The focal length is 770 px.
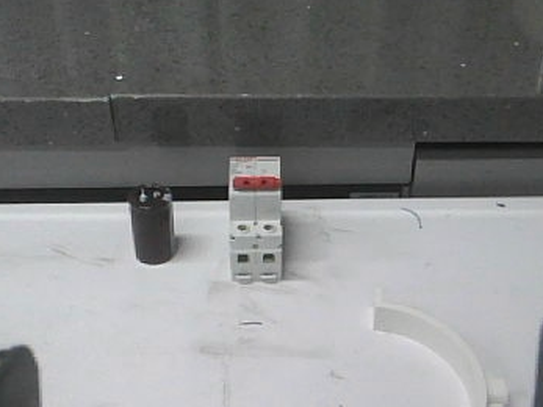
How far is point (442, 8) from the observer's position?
2.230 ft

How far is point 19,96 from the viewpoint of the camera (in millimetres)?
551

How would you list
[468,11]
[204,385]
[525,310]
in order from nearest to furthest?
[204,385] < [525,310] < [468,11]

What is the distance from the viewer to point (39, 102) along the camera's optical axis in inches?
21.58

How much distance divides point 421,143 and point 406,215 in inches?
2.26

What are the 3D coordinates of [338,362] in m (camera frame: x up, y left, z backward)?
(-0.098, -0.042, -0.478)

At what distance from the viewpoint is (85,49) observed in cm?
61.1

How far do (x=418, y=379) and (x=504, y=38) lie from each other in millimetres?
307

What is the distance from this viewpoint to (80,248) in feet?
1.852

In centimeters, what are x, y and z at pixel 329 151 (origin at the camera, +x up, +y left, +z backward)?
(4.1, -4.5, -59.8)

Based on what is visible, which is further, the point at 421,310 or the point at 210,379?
the point at 421,310

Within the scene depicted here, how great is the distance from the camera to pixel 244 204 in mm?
511

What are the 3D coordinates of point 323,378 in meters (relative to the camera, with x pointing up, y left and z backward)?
(-0.106, -0.031, -0.469)

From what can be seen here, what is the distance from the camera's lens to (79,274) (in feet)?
1.776

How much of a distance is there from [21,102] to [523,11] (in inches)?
16.85

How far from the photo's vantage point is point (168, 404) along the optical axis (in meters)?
0.453

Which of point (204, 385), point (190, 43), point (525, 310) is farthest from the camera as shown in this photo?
point (190, 43)

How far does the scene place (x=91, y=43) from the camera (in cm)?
62.2

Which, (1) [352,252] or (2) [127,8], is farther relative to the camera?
(2) [127,8]

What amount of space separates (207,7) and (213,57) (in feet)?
0.333

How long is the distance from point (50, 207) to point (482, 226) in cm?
33.4

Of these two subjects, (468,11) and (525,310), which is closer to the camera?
(525,310)

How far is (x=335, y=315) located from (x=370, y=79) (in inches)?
7.10
